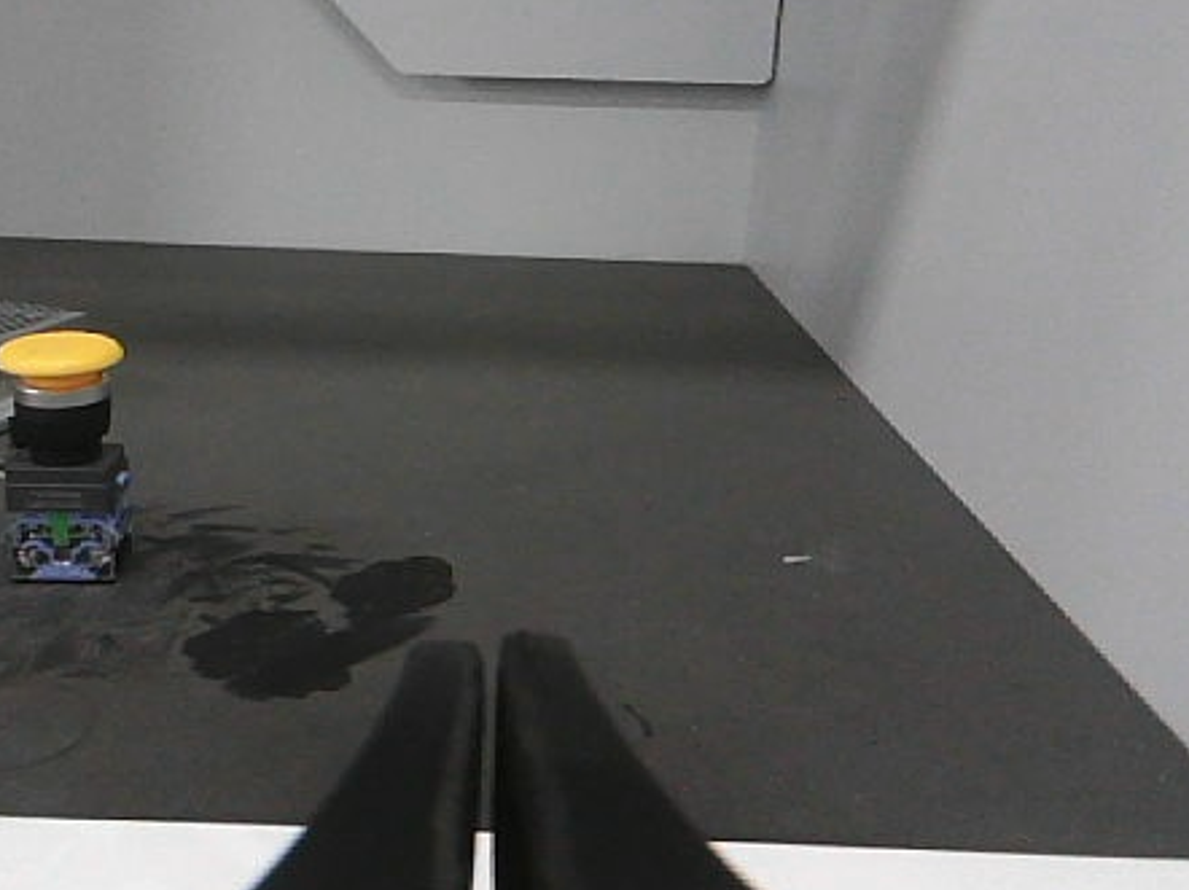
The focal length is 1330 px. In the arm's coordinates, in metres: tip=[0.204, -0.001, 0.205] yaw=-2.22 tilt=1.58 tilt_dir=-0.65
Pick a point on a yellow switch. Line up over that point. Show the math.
Yellow switch: pixel (63, 461)
Going straight down, the gripper lands: below the image
Error right in the image ~ -0.128 m
Error up in the image ~ 0.288 m
Image right, in the arm's axes = (cos(yaw), sin(yaw)) = (cos(-2.22), sin(-2.22)) = (-0.605, -0.797)
Image up, in the arm's axes = (-sin(yaw), cos(yaw)) = (0.797, -0.605)
Move = error right * image right + error up * image up = -0.128 * (-0.605, -0.797) + 0.288 * (0.797, -0.605) = (0.307, -0.072) m
Target = tip + move = (0.204, -0.001) + (0.307, -0.072) = (0.511, -0.073) m
Distance to move = sqrt(0.307**2 + (-0.072)**2) = 0.315 m
Lined up before the move (within 0.02 m)? 0.315 >= 0.02, so no
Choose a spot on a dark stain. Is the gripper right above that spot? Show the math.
Dark stain: pixel (316, 622)
Going straight down, the gripper lands: below the image
Error right in the image ~ -0.045 m
Error up in the image ~ 0.258 m
Image right, in the arm's axes = (cos(yaw), sin(yaw)) = (cos(-2.22), sin(-2.22)) = (-0.605, -0.797)
Image up, in the arm's axes = (-sin(yaw), cos(yaw)) = (0.797, -0.605)
Move = error right * image right + error up * image up = -0.045 * (-0.605, -0.797) + 0.258 * (0.797, -0.605) = (0.233, -0.120) m
Target = tip + move = (0.204, -0.001) + (0.233, -0.120) = (0.437, -0.121) m
Distance to move = sqrt(0.233**2 + (-0.120)**2) = 0.262 m
Lined up (within 0.02 m)? 0.262 >= 0.02, so no
